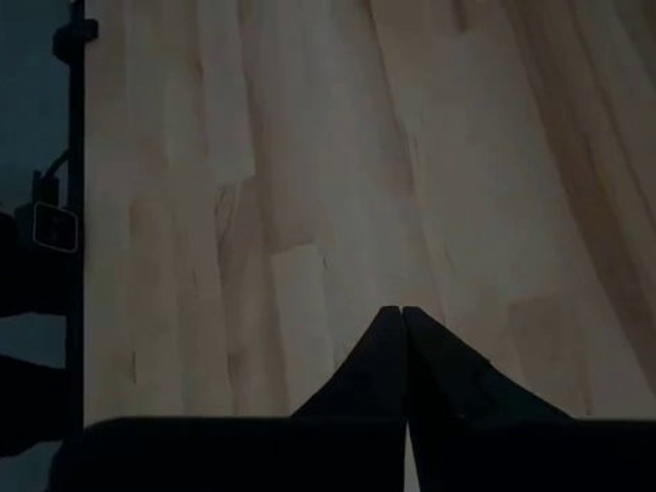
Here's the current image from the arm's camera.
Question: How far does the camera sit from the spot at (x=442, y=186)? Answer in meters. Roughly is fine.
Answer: 0.36 m.

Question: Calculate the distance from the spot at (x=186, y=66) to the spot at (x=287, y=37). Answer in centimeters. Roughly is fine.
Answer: 12 cm.

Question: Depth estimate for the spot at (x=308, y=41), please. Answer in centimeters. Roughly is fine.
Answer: 44 cm.

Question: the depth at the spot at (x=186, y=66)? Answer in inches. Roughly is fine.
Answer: 19 in.

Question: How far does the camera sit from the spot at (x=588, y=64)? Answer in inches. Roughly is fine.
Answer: 14 in.

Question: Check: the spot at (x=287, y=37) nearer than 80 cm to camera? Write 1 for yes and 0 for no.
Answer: 1

